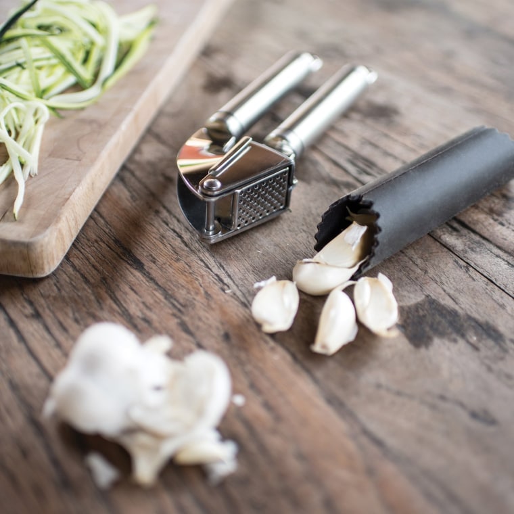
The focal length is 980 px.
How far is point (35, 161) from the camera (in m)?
0.51
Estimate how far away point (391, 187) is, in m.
0.48
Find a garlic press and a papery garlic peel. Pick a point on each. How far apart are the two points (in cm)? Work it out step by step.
Garlic press: pixel (249, 164), depth ≈ 50.0 cm
Papery garlic peel: pixel (145, 400), depth ≈ 40.4 cm
Offset across the image ≈ 11.4 cm
Depth offset = 50.0 - 40.4 = 9.6 cm
Total distance = sqrt(offset across the image^2 + depth offset^2) = sqrt(11.4^2 + 9.6^2) = 14.9 cm
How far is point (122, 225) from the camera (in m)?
0.51
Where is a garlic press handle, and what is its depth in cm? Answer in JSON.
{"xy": [260, 97], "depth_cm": 56.8}
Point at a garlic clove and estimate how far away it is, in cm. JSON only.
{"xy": [320, 276], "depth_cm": 47.5}
